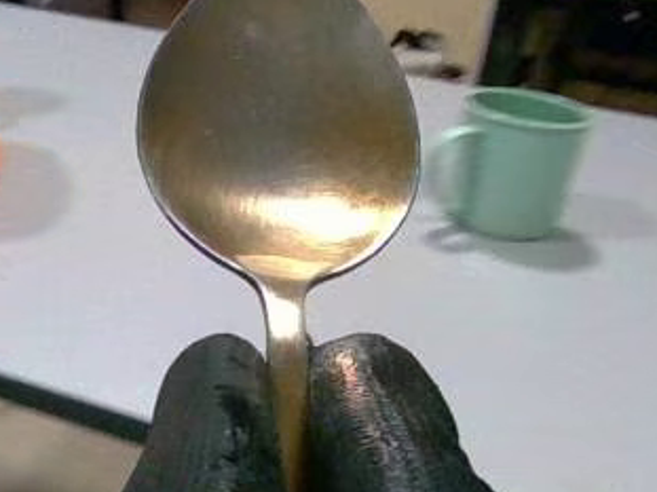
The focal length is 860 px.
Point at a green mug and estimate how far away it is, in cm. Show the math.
Location: (501, 172)
Opposite edges: (439, 138), (572, 181)
Span in pixels = √((572 − 439)² + (181 − 138)²) = 140 px
Real span ≈ 8.2 cm
Depth = focal length × real span / span in pixels = 860 × 8.2 / 140 = 50.4 cm
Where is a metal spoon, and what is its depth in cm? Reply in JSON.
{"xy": [275, 108], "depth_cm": 12.5}
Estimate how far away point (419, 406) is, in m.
0.081
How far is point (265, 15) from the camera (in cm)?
12.7
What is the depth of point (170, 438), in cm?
7.4
